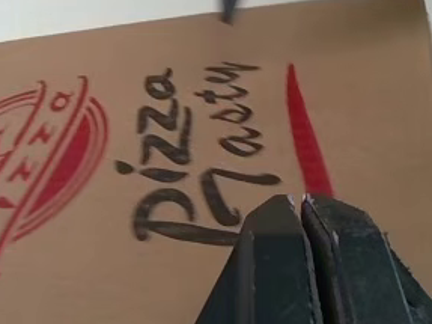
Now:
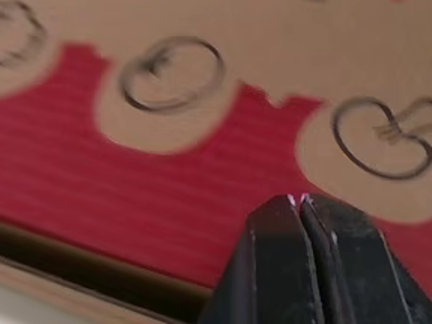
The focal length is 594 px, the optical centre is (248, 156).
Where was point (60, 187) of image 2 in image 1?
out of view
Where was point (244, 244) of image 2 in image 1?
on the gripper
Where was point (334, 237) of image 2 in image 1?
on the gripper
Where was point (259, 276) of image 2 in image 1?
on the gripper
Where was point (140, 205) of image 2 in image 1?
out of view
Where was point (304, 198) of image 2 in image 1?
on the gripper
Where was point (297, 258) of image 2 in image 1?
on the gripper
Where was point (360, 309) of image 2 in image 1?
on the gripper
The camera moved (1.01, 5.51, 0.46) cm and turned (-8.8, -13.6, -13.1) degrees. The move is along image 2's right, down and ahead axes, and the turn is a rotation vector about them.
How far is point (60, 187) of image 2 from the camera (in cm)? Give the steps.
Match in image 1: out of view, so can't triangulate
Depth by eye ≈ 11.3 cm
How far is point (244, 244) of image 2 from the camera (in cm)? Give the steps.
Match in image 1: it moves with the camera, so can't triangulate
Depth by eye ≈ 7.5 cm
